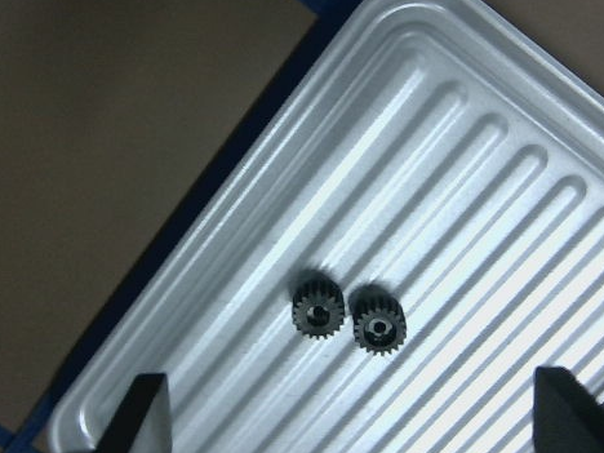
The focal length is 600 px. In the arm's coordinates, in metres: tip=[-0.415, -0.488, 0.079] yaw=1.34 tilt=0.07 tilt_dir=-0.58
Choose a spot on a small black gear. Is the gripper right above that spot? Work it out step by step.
Small black gear: pixel (319, 300)
Going straight down, the gripper lands at: (337, 269)
Error right in the picture ≈ -0.007 m
Error up in the picture ≈ -0.009 m
Picture right, in the arm's axes = (cos(yaw), sin(yaw)) = (cos(1.34), sin(1.34)) = (0.229, 0.973)
Picture up, in the arm's axes = (-sin(yaw), cos(yaw)) = (-0.973, 0.229)
Move = error right * picture right + error up * picture up = -0.007 * (0.229, 0.973) + (-0.009) * (-0.973, 0.229) = (0.007, -0.009) m
New position = tip + move = (-0.415, -0.488) + (0.007, -0.009) = (-0.408, -0.497) m
Distance to move = sqrt(0.007^2 + (-0.009)^2) = 0.011 m
Lined up (within 0.02 m)? 0.011 < 0.02, so yes
